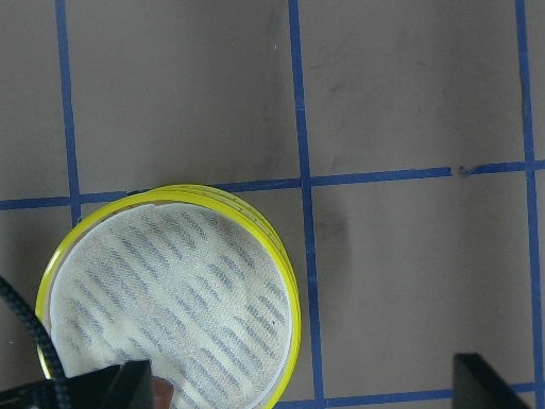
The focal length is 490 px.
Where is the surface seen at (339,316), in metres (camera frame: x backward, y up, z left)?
(-0.534, -0.120, -0.072)

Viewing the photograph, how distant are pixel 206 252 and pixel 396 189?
0.216 metres

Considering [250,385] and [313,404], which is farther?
[313,404]

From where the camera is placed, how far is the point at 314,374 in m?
0.539

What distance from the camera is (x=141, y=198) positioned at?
1.338 feet

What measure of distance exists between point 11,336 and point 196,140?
289mm

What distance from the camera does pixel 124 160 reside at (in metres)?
0.516

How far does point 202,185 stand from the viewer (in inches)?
20.32

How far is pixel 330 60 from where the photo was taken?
20.12 inches

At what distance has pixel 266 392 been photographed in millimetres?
437

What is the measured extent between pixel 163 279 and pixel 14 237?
0.196 m

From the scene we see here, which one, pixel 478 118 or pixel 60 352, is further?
pixel 478 118

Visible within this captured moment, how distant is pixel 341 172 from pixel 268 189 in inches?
3.15

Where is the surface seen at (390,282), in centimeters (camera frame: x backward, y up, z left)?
(-53.2, -8.3, -12.6)

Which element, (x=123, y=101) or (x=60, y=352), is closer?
(x=60, y=352)

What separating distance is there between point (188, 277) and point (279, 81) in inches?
8.79

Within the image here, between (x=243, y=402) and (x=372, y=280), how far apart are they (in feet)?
0.604

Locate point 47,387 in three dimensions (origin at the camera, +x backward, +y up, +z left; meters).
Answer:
(-0.309, -0.114, 0.141)

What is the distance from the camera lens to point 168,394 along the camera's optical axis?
437mm

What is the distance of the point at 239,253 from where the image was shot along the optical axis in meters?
0.441

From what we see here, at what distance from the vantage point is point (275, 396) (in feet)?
1.398
